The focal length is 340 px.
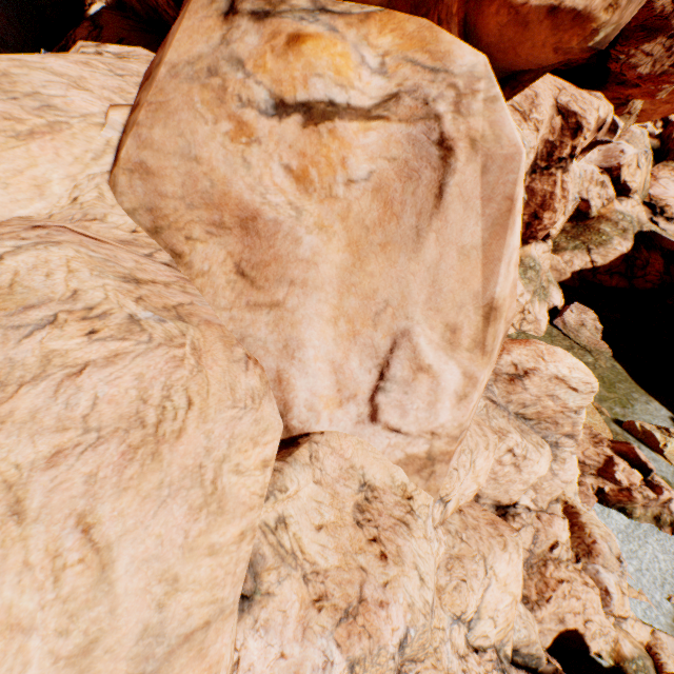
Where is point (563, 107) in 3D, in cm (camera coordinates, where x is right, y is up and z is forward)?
(1033, 1043, 1534)

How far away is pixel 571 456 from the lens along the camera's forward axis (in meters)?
9.73

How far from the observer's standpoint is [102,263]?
3.40m

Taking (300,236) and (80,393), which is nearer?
(80,393)

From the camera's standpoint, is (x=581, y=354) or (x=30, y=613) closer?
(x=30, y=613)

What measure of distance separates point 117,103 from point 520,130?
13752mm

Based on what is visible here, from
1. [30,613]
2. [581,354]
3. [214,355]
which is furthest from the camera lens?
[581,354]

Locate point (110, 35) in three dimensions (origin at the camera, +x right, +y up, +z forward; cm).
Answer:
(-920, 1223, 1366)

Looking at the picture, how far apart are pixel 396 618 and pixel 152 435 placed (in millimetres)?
2572

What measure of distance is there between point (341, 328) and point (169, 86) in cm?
393

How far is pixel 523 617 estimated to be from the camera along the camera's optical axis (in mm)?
5492

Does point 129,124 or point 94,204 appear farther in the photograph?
point 129,124

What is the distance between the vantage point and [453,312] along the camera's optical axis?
374cm

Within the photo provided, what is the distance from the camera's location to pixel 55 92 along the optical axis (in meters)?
5.43

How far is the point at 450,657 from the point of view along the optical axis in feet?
12.4

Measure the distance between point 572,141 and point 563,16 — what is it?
10.6 meters

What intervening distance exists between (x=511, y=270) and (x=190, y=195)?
400 cm

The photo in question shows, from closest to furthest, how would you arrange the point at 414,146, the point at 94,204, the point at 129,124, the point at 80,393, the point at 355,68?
the point at 80,393, the point at 414,146, the point at 355,68, the point at 94,204, the point at 129,124

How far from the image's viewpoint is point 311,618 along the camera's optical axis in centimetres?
288

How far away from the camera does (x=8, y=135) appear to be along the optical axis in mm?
4523

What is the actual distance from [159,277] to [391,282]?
268cm

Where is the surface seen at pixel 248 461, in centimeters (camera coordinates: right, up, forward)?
(-67, -94, 253)

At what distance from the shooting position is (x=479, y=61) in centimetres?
369
